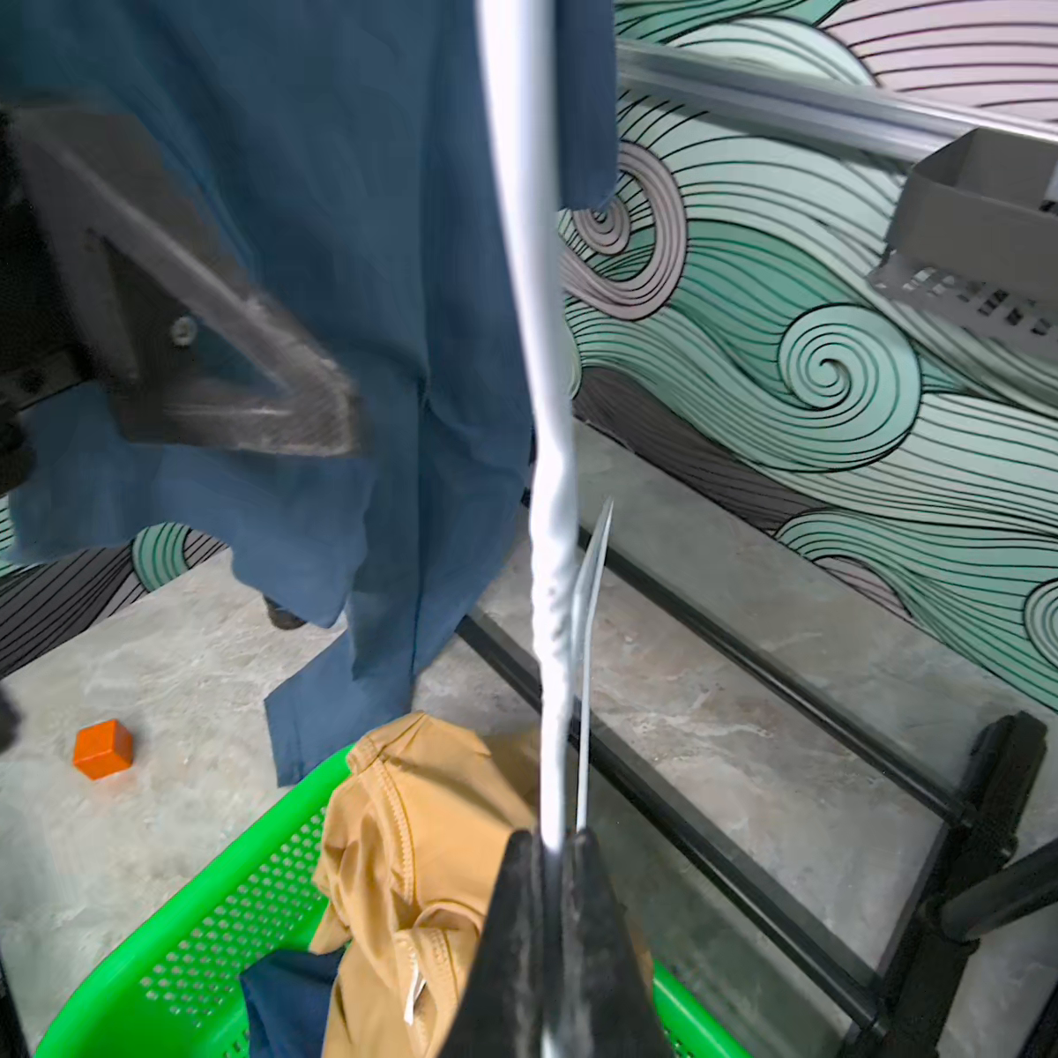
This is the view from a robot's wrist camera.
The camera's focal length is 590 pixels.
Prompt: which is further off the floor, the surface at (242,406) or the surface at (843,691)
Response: the surface at (242,406)

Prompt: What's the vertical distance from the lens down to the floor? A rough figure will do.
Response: 494 mm

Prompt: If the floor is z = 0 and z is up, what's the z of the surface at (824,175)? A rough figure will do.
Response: 332 mm

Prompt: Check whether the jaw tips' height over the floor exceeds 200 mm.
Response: yep

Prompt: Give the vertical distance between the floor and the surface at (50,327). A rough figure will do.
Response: 426 mm

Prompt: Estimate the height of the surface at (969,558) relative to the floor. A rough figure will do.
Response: 77 mm

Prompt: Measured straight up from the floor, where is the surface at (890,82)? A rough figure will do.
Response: 397 mm

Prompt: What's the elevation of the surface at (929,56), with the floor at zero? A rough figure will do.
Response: 415 mm

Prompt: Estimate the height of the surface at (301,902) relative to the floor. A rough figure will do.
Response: 29 mm

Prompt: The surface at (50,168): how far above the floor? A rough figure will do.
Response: 458 mm

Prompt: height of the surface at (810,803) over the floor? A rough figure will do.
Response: 0 mm

